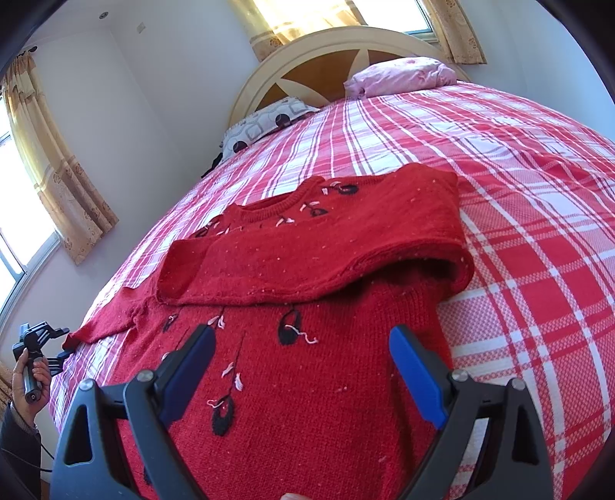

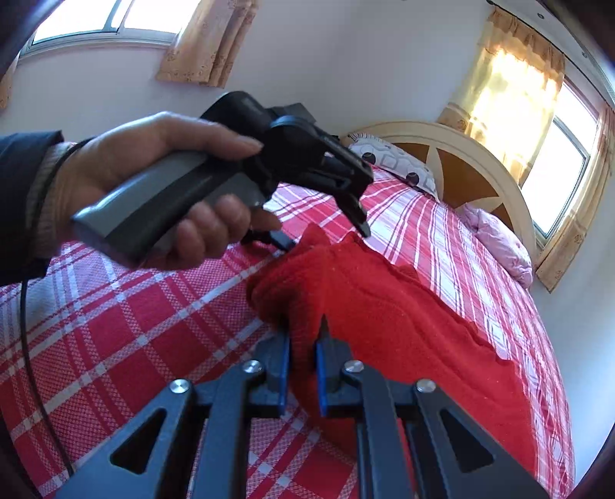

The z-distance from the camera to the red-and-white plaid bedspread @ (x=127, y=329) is 0.125 m.
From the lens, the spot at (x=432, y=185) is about 1.160 m away.
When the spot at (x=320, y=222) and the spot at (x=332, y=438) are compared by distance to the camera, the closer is the spot at (x=332, y=438).
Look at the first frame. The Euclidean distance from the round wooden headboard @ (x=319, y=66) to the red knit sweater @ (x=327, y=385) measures 1.733 m.
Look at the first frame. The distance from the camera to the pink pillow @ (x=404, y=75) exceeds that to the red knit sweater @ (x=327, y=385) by 0.665 m.
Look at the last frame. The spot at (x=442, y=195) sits 1.447 m from the camera.
